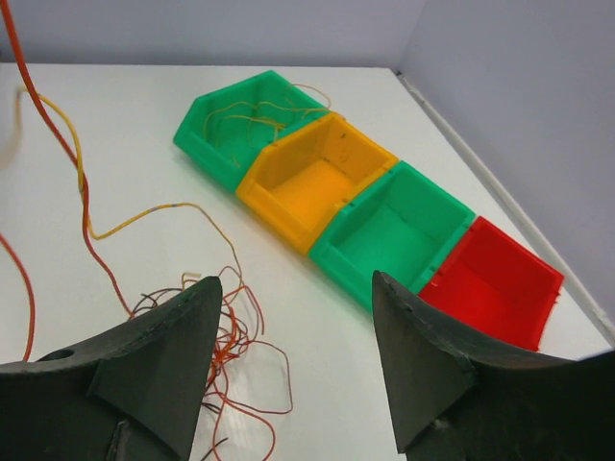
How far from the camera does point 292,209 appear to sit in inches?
19.93

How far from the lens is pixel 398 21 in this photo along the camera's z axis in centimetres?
76.2

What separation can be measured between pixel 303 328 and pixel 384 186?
206mm

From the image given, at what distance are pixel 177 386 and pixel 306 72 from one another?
0.731m

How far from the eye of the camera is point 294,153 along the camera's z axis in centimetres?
50.5

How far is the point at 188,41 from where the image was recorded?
2.151ft

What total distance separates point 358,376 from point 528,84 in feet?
1.706

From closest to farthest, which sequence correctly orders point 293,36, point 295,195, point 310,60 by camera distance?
1. point 295,195
2. point 293,36
3. point 310,60

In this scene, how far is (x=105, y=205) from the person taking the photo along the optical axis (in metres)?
0.448

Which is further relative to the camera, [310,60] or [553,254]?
[310,60]

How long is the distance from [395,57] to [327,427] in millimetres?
763

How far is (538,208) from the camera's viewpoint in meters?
0.609

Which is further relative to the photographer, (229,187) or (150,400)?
(229,187)

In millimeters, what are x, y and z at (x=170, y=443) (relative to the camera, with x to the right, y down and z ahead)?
(-35, 53, 95)

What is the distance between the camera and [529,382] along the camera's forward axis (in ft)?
0.147

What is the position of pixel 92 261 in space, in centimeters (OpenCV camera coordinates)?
(-23.1, 3.0, 40.1)

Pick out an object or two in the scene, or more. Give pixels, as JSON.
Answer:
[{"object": "red strand", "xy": [61, 141]}]

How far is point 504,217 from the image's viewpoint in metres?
0.604
